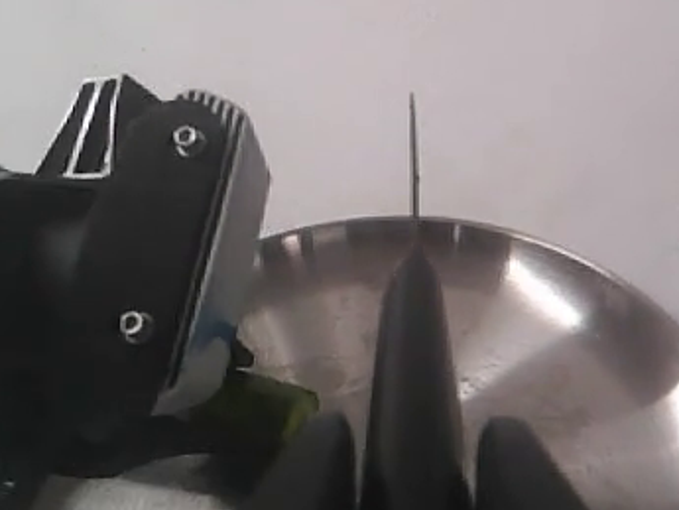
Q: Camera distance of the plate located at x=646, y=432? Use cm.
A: approx. 32.5 cm
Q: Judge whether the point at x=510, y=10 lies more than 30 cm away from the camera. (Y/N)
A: Y
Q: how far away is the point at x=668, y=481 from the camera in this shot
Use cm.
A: approx. 31.0 cm
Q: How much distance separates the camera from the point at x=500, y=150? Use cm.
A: approx. 46.0 cm
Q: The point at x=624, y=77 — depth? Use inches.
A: approx. 19.2 in
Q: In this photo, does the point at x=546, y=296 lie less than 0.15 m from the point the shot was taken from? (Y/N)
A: N
